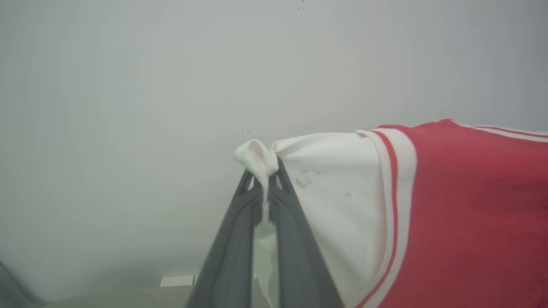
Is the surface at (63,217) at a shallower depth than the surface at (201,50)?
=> no
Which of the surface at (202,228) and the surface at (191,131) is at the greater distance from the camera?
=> the surface at (202,228)
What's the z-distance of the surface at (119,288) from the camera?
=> approx. 38.1cm
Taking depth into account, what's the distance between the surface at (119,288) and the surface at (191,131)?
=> approx. 33.3cm
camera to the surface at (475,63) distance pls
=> approx. 40.3cm
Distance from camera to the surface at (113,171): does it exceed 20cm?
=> yes
